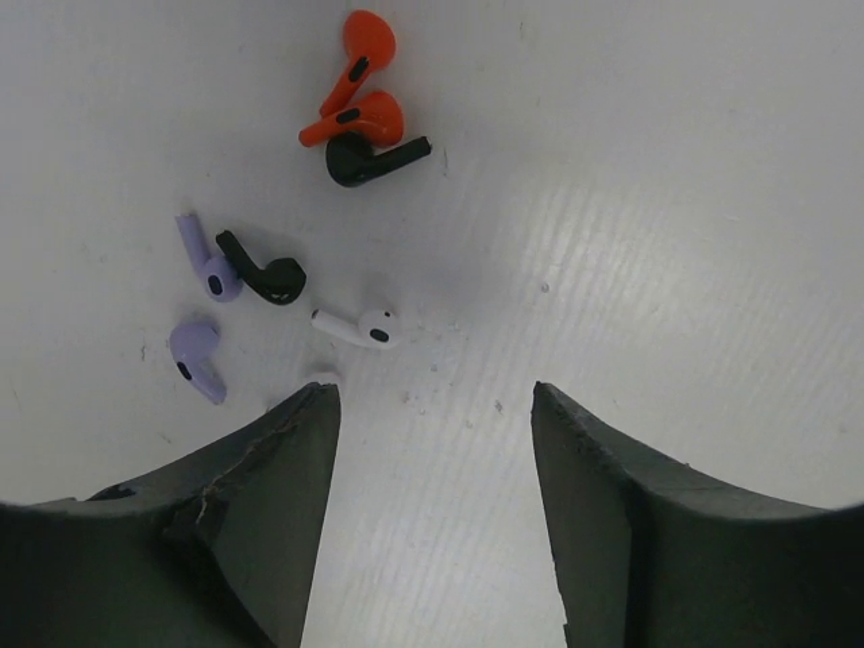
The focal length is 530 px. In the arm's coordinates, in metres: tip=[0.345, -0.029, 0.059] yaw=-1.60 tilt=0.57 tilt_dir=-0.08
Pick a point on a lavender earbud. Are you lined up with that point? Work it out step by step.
Lavender earbud: at (213, 270)
Going straight down, the gripper lands at: (430, 342)
Error right in the picture ≈ -0.070 m
Error up in the picture ≈ 0.029 m
Picture right, in the arm's axes = (cos(yaw), sin(yaw)) = (cos(-1.60), sin(-1.60)) = (-0.029, -1.000)
Picture up, in the arm's axes = (-sin(yaw), cos(yaw)) = (1.000, -0.029)
Move = error right × picture right + error up × picture up = -0.070 × (-0.029, -1.000) + 0.029 × (1.000, -0.029) = (0.031, 0.069) m
Goal = tip + move = (0.345, -0.029) + (0.031, 0.069) = (0.376, 0.040) m
Length of the move = √(0.031² + 0.069²) = 0.076 m
Lined up (within 0.02 m)? 0.076 ≥ 0.02, so no
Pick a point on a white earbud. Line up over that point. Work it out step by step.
White earbud: at (380, 330)
Going straight down, the gripper lands at: (430, 342)
Error right in the picture ≈ -0.017 m
Error up in the picture ≈ 0.006 m
Picture right, in the arm's axes = (cos(yaw), sin(yaw)) = (cos(-1.60), sin(-1.60)) = (-0.029, -1.000)
Picture up, in the arm's axes = (-sin(yaw), cos(yaw)) = (1.000, -0.029)
Move = error right × picture right + error up × picture up = -0.017 × (-0.029, -1.000) + 0.006 × (1.000, -0.029) = (0.006, 0.017) m
Goal = tip + move = (0.345, -0.029) + (0.006, 0.017) = (0.351, -0.012) m
Length of the move = √(0.006² + 0.017²) = 0.018 m
Lined up before moving (within 0.02 m)? 0.018 < 0.02, so yes
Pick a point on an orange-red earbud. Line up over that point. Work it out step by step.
Orange-red earbud: at (370, 41)
Going straight down, the gripper lands at: (430, 342)
Error right in the picture ≈ -0.017 m
Error up in the picture ≈ 0.096 m
Picture right, in the arm's axes = (cos(yaw), sin(yaw)) = (cos(-1.60), sin(-1.60)) = (-0.029, -1.000)
Picture up, in the arm's axes = (-sin(yaw), cos(yaw)) = (1.000, -0.029)
Move = error right × picture right + error up × picture up = -0.017 × (-0.029, -1.000) + 0.096 × (1.000, -0.029) = (0.096, 0.014) m
Goal = tip + move = (0.345, -0.029) + (0.096, 0.014) = (0.441, -0.015) m
Length of the move = √(0.096² + 0.014²) = 0.097 m
Lined up before moving (within 0.02 m)? 0.097 ≥ 0.02, so no
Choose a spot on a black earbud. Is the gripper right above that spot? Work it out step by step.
Black earbud: at (280, 282)
Going straight down, the gripper lands at: (430, 342)
Error right in the picture ≈ -0.050 m
Error up in the picture ≈ 0.025 m
Picture right, in the arm's axes = (cos(yaw), sin(yaw)) = (cos(-1.60), sin(-1.60)) = (-0.029, -1.000)
Picture up, in the arm's axes = (-sin(yaw), cos(yaw)) = (1.000, -0.029)
Move = error right × picture right + error up × picture up = -0.050 × (-0.029, -1.000) + 0.025 × (1.000, -0.029) = (0.026, 0.049) m
Goal = tip + move = (0.345, -0.029) + (0.026, 0.049) = (0.371, 0.020) m
Length of the move = √(0.026² + 0.049²) = 0.055 m
Lined up (within 0.02 m)? 0.055 ≥ 0.02, so no
